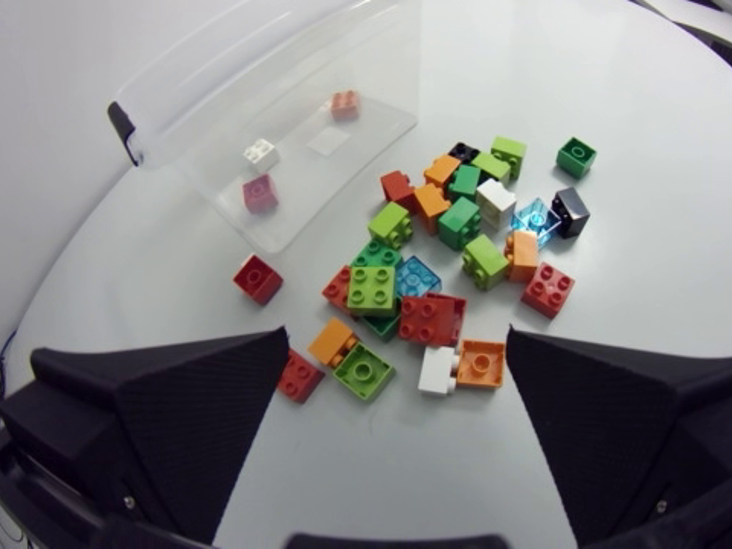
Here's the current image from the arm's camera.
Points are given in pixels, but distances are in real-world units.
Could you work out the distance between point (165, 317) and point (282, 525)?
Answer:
235 millimeters
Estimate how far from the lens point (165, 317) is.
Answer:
324 millimeters
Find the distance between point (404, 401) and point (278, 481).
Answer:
122 millimeters
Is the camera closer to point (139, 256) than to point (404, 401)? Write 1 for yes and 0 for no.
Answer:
0
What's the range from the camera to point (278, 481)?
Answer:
234 millimeters
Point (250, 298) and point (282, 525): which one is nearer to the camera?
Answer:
Point (282, 525)
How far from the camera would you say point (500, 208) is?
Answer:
259 millimeters
